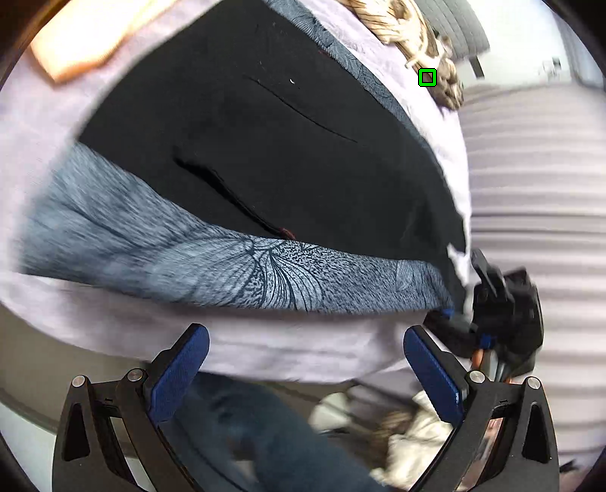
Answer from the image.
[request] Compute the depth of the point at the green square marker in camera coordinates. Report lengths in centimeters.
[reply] 45.2 cm
